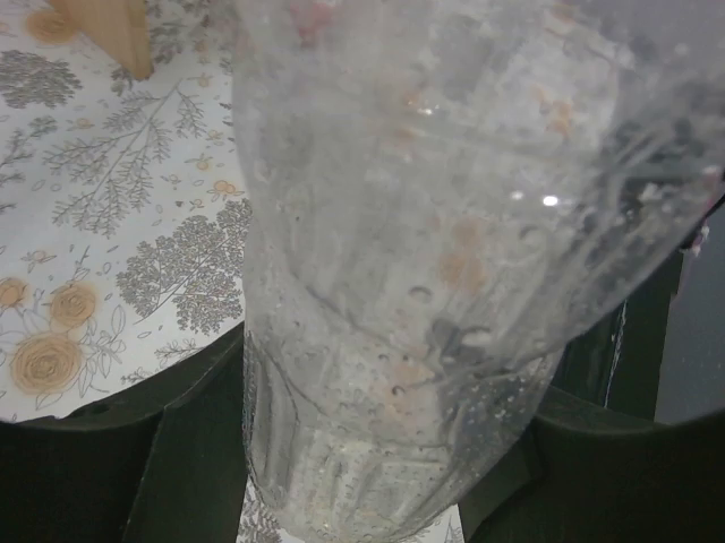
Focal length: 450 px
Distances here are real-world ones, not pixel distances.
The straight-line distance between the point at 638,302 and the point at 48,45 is 60.8 centimetres.
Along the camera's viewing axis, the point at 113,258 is 32.1 centimetres out.
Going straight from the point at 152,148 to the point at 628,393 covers 48.3 centimetres.
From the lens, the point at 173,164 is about 36.2 centimetres away.
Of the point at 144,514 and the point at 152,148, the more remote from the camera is the point at 152,148.
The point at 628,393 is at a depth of 42.1 centimetres.
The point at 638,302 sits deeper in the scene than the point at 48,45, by 10.3 centimetres.
